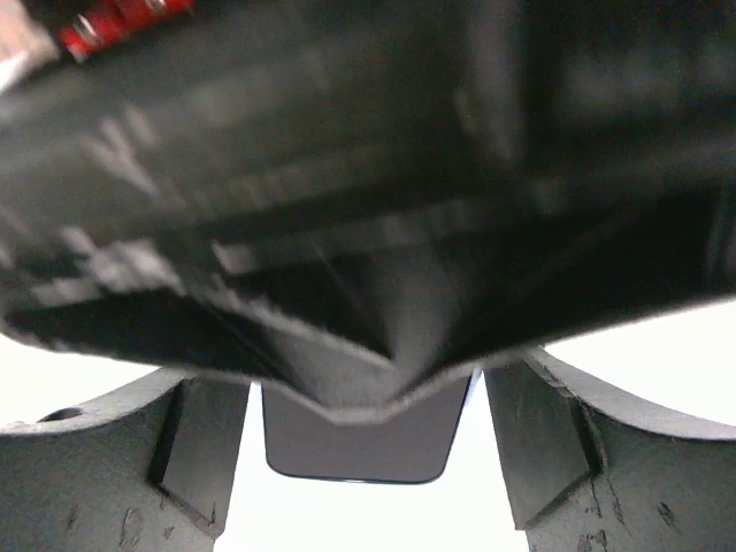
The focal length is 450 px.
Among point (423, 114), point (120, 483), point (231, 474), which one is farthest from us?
point (231, 474)

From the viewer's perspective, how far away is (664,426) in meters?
0.064

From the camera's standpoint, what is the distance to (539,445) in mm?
97

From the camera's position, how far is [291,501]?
23.3 cm

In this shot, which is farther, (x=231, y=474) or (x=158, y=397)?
(x=231, y=474)

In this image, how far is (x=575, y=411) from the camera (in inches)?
3.15

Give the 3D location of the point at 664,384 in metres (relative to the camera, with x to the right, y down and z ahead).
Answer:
(0.185, 0.067, 0.282)

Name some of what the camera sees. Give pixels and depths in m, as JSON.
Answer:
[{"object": "phone", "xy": [366, 459], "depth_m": 0.172}]

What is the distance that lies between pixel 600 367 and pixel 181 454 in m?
0.246

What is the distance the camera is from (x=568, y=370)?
9.9 cm

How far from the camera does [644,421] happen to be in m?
0.068

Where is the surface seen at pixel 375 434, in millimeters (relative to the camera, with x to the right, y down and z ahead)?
(1, 57, 164)

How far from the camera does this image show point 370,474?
177mm

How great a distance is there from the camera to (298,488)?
0.231 metres

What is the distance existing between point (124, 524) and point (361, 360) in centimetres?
4.6

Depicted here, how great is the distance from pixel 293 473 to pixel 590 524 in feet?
0.428

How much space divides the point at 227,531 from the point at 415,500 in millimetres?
103

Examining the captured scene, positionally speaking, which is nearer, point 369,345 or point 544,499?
point 369,345
